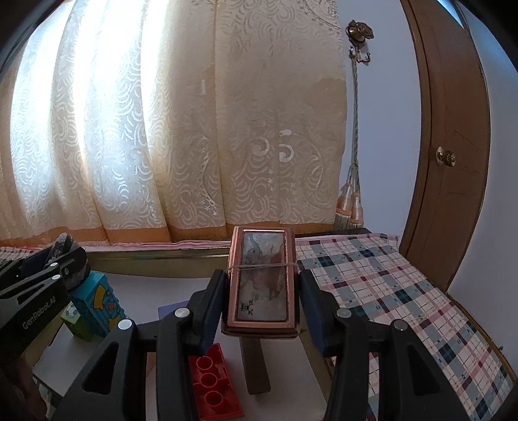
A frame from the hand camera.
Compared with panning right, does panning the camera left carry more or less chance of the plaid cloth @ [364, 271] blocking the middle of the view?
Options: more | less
less
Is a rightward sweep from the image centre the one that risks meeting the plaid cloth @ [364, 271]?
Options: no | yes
yes
